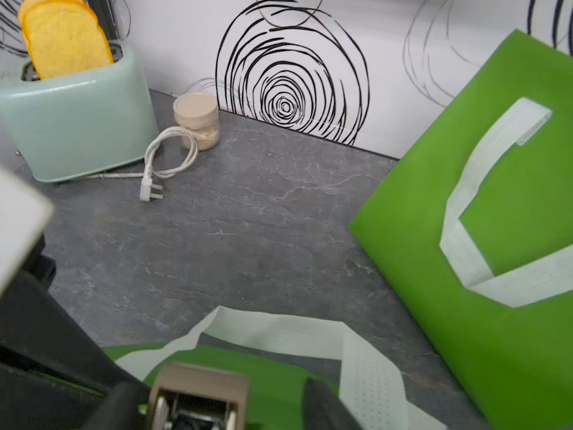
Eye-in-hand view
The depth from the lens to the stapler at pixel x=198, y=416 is 83 mm.
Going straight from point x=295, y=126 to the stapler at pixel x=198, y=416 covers 617 mm.
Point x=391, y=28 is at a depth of 506 mm.
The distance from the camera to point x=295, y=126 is 658 mm.
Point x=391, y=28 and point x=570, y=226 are 353 mm apart.
